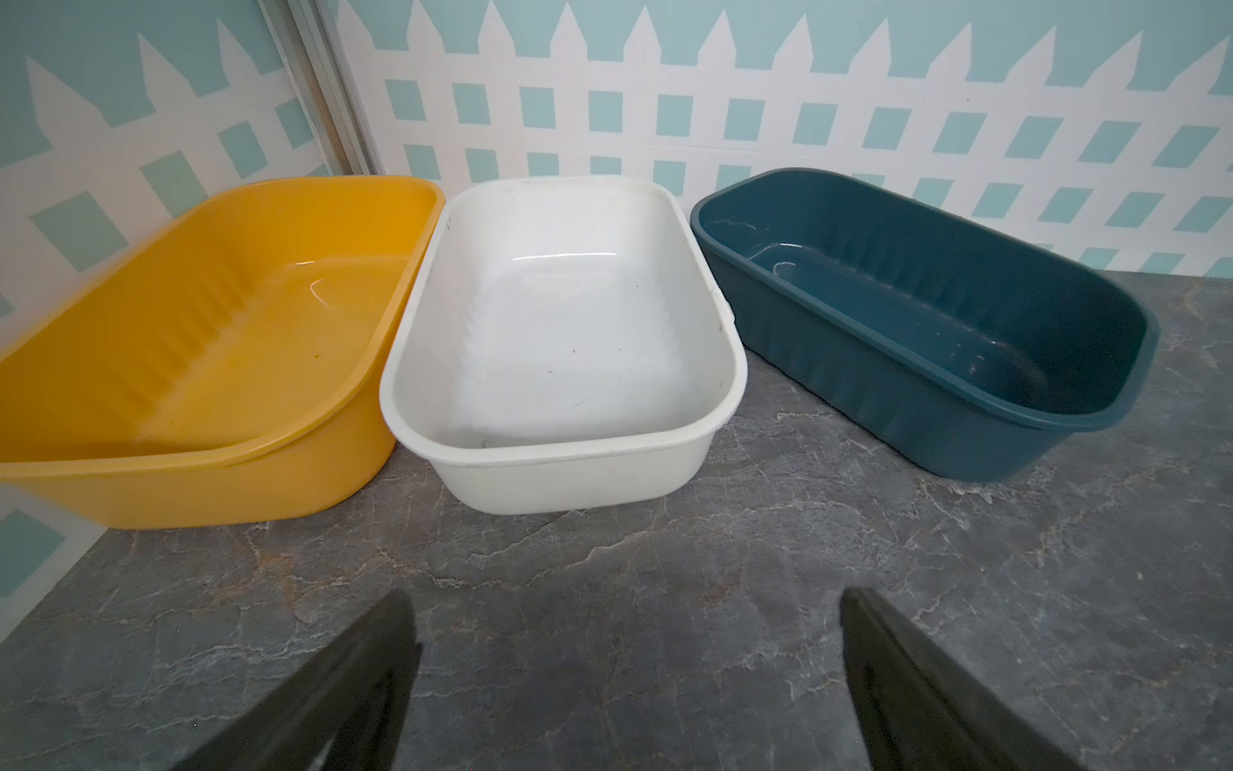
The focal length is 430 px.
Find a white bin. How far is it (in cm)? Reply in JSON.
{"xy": [562, 381], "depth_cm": 27.7}
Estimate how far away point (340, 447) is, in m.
0.189
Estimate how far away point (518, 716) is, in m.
0.160
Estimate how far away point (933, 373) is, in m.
0.196
